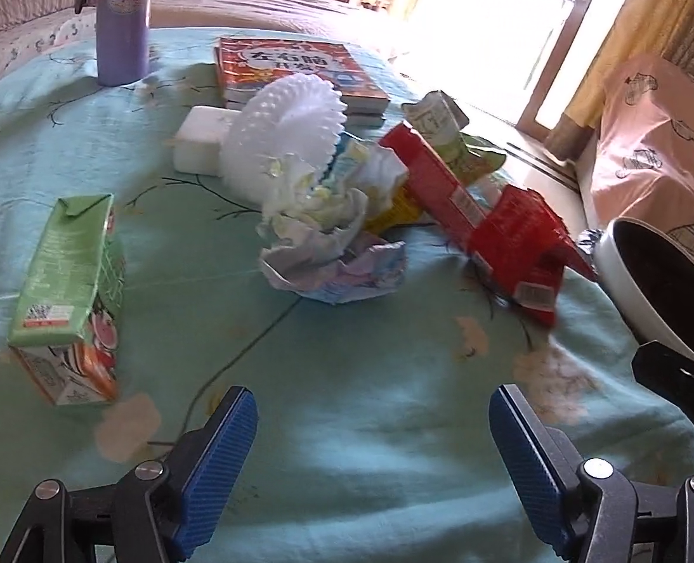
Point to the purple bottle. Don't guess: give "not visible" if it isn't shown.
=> (124, 1)
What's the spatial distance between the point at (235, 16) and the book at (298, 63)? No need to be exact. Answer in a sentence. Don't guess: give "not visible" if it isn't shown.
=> Taking depth into account, the point at (235, 16) and the book at (298, 63) are 110 centimeters apart.
